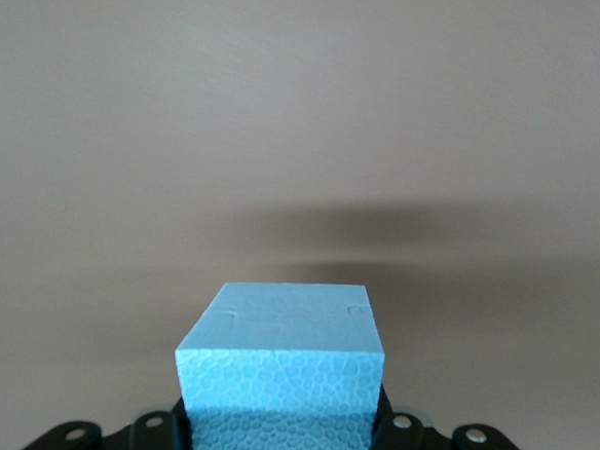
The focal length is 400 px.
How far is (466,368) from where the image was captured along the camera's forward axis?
11.91 inches

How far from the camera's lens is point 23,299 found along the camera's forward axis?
12.03 inches

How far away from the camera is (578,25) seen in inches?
9.83

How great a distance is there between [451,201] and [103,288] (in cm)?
26.3

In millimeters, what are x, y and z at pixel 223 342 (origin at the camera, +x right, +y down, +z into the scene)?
(-24, 37, 125)

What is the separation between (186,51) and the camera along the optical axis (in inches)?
10.40

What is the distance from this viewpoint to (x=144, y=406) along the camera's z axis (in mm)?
321

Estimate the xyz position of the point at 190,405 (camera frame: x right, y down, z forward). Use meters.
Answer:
(-0.034, 0.056, 0.123)

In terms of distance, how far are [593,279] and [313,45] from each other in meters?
0.261

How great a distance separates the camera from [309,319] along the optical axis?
0.146 m

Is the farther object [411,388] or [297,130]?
[411,388]

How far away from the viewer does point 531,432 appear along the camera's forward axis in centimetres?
31.1

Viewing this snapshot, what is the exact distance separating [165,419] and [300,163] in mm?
193

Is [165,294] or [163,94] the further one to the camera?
[165,294]

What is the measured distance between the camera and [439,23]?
0.832 ft

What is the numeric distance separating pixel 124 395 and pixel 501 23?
385 millimetres

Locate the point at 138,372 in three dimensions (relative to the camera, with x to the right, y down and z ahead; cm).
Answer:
(-12.8, 11.6, 31.5)

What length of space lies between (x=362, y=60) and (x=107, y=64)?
0.551 feet

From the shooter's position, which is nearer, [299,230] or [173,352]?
[299,230]

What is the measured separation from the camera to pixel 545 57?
25.4 cm

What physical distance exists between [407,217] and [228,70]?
15.7 centimetres
